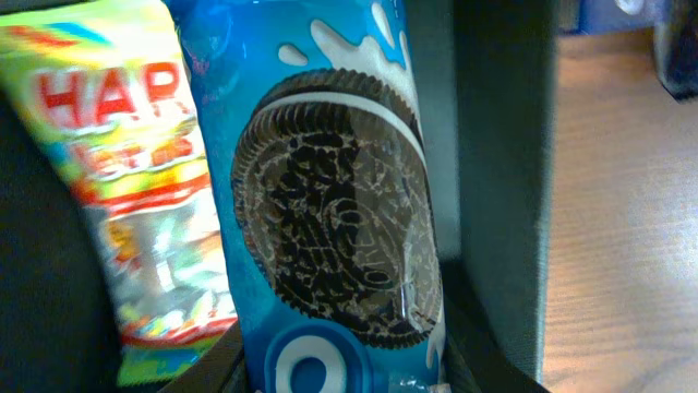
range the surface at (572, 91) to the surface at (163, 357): 25cm
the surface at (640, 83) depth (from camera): 18cm
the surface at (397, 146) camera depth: 6cm
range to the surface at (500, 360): 6cm
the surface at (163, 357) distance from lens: 18cm
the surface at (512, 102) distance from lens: 12cm
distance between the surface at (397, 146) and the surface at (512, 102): 8cm
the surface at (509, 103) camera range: 12cm
